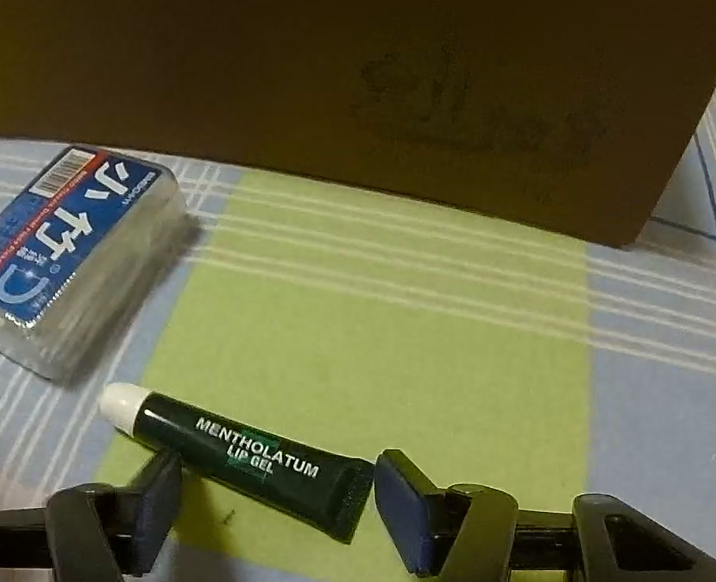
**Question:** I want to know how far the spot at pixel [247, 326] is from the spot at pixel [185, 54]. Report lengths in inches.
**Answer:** It's about 4.1 in.

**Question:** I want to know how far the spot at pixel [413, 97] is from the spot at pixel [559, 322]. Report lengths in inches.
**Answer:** It's about 3.7 in.

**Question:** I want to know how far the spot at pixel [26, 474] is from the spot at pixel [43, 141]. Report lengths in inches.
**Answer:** It's about 6.7 in.

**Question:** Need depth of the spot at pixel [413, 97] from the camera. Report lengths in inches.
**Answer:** Roughly 7.8 in from the viewpoint.

